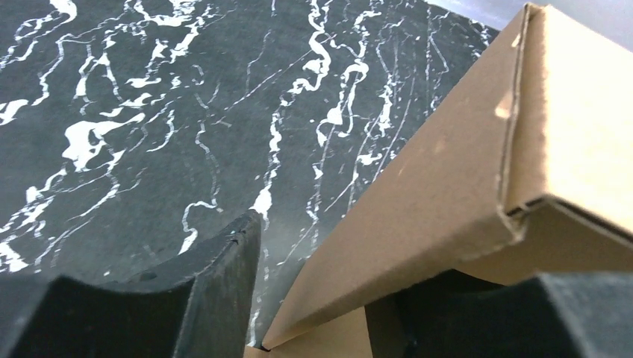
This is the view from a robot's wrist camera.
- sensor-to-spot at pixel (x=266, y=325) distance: 0.189 metres.
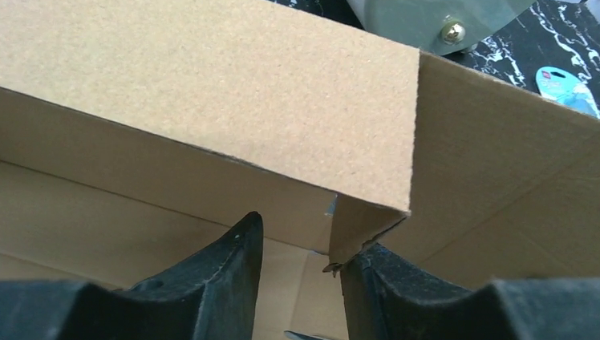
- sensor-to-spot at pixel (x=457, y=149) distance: 0.137 metres.
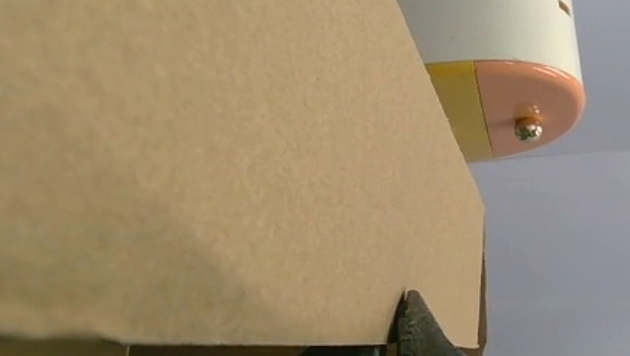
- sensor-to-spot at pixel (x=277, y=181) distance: 0.090 metres.
